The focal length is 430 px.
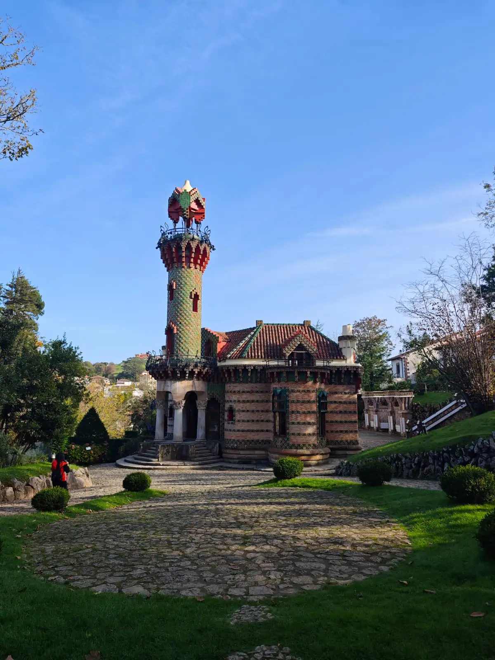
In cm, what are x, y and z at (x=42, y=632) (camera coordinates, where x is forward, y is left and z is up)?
(530, 254, -375)

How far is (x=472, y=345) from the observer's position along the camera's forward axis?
23.2 m

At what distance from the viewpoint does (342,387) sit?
106 ft

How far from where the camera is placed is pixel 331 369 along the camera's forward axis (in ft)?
103

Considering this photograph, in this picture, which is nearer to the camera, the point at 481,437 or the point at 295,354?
the point at 481,437

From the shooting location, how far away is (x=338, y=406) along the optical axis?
32.1m

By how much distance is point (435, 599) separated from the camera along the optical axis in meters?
5.99

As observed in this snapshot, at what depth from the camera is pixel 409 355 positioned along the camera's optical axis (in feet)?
204

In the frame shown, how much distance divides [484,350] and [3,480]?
23517 mm

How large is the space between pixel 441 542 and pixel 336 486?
9.09 meters

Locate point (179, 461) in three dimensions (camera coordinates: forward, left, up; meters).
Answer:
(29.97, 4.75, -9.19)

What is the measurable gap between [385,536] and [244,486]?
35.6 feet

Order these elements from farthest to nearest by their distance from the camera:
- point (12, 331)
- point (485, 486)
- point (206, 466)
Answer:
point (12, 331) → point (206, 466) → point (485, 486)

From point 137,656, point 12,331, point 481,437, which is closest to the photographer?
point 137,656

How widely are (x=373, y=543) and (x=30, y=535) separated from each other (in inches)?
336

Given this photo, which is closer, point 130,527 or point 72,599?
point 72,599

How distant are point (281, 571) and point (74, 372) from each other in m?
23.4

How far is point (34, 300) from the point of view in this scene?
5381 centimetres

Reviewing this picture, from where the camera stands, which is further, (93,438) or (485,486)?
(93,438)

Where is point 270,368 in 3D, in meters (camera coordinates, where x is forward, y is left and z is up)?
(29.88, -1.63, -2.66)

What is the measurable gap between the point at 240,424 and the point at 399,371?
4255 cm

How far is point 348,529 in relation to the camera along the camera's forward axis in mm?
10648

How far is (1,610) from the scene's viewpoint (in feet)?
19.0
